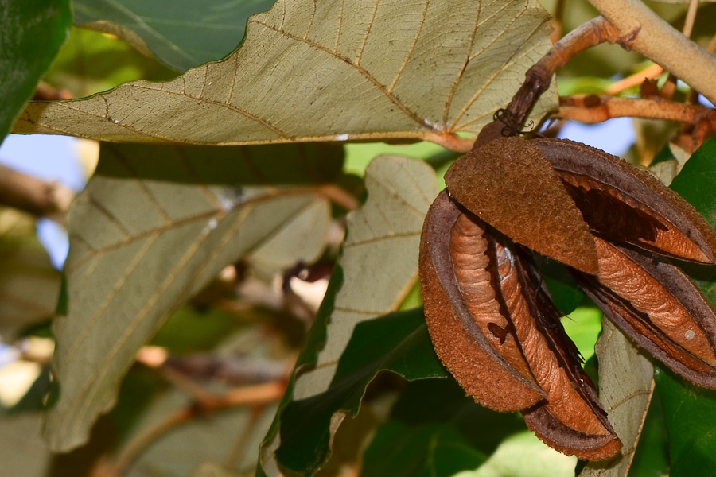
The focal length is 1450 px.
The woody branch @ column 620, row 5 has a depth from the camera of 13.9 inches.
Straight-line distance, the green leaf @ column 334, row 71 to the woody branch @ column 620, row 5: 2.8 inches.
